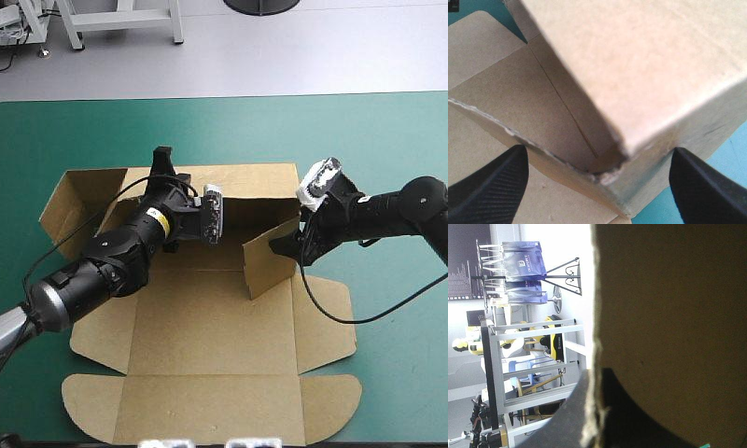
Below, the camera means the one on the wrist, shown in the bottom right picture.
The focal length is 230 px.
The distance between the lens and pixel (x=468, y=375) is 5.02 meters.
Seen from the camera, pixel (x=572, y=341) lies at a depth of 3.57 meters.
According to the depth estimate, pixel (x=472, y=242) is 4.90 meters from the camera.
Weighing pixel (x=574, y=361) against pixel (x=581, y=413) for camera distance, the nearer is pixel (x=581, y=413).
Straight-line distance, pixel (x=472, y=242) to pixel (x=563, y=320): 2.99 meters.
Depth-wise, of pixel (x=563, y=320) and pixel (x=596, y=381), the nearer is pixel (x=596, y=381).
